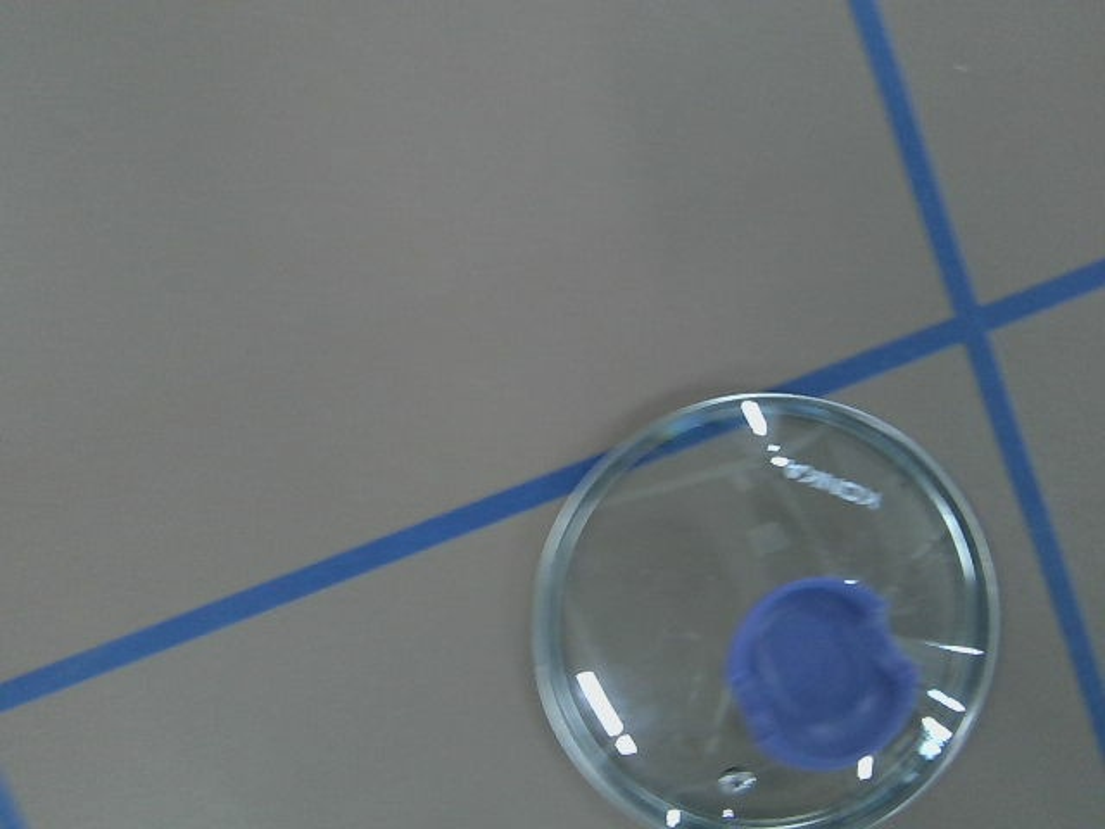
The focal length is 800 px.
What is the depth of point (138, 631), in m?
0.291
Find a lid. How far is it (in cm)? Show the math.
Pixel: (703, 626)
Opposite edges: (536, 610), (995, 610)
Apparent size = 995 - 536 = 459 px
Actual size ≈ 17.9 cm
Depth = focal length * actual size / apparent size = 800 * 17.9 / 459 = 31.2 cm
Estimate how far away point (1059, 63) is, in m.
0.302
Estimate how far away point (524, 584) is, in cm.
30.1
